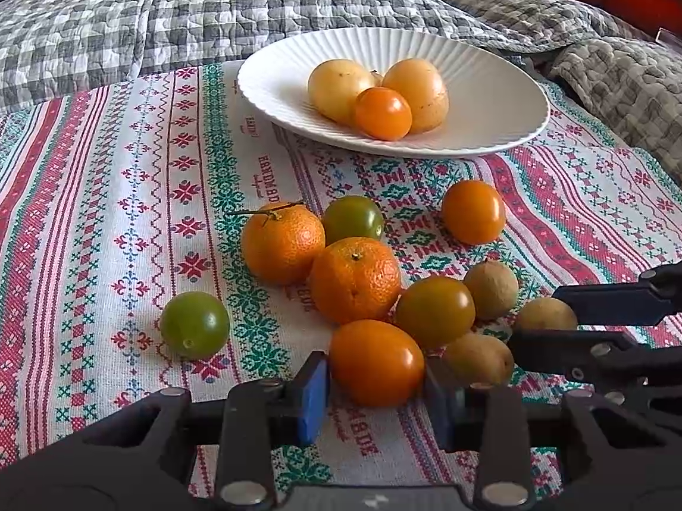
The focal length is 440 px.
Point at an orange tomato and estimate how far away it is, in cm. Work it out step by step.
Pixel: (375, 363)
Edges: (376, 320), (376, 407)
Apparent span = 407 - 320 = 87 px
Physical span ~ 3.0 cm
Depth = focal length * physical span / apparent span = 440 * 3.0 / 87 = 15.2 cm
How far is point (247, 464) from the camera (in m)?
0.07
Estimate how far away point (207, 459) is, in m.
0.14
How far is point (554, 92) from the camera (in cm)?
38.1
